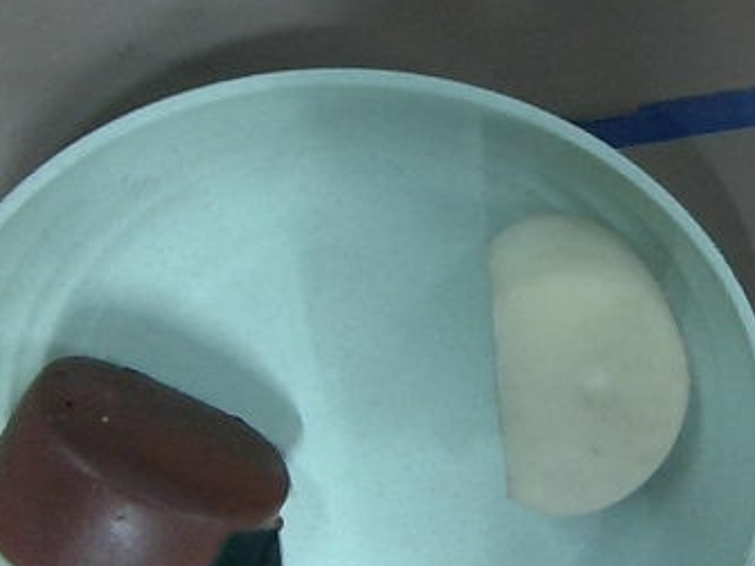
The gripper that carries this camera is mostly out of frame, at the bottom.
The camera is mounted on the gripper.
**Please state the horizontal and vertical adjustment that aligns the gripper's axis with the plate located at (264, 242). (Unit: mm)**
left 70, up 33

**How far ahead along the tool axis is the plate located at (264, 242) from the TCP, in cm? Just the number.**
8.7

